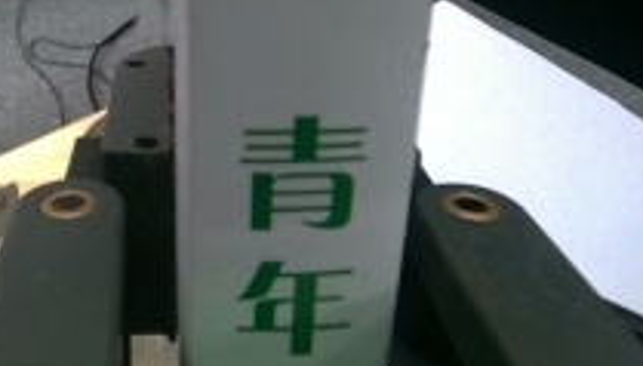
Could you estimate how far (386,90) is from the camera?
6.4 centimetres

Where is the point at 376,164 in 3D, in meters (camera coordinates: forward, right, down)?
(0.067, 0.005, -0.002)

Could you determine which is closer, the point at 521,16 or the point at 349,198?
the point at 349,198

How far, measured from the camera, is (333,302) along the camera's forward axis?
0.073 meters

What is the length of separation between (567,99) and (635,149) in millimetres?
63

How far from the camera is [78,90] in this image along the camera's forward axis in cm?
142.3

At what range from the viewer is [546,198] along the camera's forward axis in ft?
1.704

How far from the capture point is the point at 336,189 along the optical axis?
0.067 meters

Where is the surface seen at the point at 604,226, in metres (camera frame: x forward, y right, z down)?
(0.512, 0.191, 0.027)

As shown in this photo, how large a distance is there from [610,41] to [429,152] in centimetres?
107.1

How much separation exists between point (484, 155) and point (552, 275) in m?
0.477

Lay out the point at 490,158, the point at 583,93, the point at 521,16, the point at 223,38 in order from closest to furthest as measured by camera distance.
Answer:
the point at 223,38 → the point at 490,158 → the point at 583,93 → the point at 521,16

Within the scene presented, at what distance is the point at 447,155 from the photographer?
1.743ft

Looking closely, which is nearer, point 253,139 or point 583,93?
point 253,139

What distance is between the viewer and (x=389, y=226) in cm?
7.0

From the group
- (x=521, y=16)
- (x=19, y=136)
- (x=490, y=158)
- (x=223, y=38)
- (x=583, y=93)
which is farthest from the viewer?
(x=521, y=16)

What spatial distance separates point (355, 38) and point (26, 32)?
1.673 metres

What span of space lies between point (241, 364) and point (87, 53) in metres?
1.575

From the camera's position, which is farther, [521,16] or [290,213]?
[521,16]

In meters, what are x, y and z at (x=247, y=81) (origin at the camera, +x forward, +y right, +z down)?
(0.061, -0.007, -0.009)

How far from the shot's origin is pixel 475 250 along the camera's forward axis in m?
0.075

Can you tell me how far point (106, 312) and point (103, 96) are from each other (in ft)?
4.797

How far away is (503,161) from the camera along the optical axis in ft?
1.763
